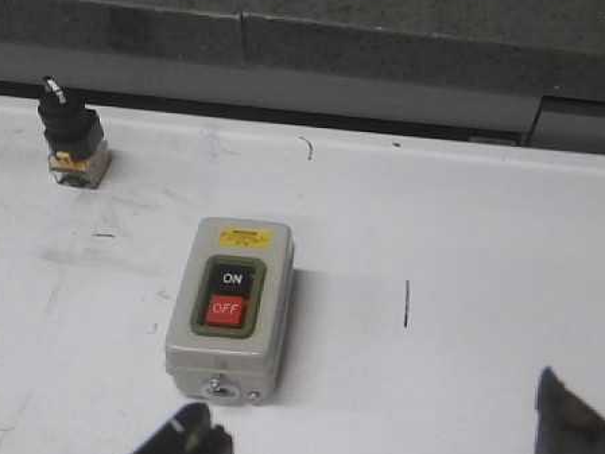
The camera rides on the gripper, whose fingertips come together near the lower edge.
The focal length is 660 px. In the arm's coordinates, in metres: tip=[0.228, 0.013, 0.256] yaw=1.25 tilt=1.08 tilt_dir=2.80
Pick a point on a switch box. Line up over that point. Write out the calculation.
Switch box: at (228, 323)
Going straight down, the gripper lands: below the picture
Offset right in the picture ≈ -0.070 m
Offset up in the picture ≈ 0.153 m
Picture right, in the arm's axes = (cos(yaw), sin(yaw)) = (cos(1.25), sin(1.25)) = (0.315, 0.949)
Picture up, in the arm's axes = (-sin(yaw), cos(yaw)) = (-0.949, 0.315)
Move = offset right × picture right + offset up × picture up = -0.070 × (0.315, 0.949) + 0.153 × (-0.949, 0.315) = (-0.167, -0.018) m
Goal = tip + move = (0.228, 0.013) + (-0.167, -0.018) = (0.061, -0.005) m
Length of the move = √((-0.167)² + (-0.018)²) = 0.168 m
Lined up before moving (within 0.02 m)? 0.168 ≥ 0.02, so no
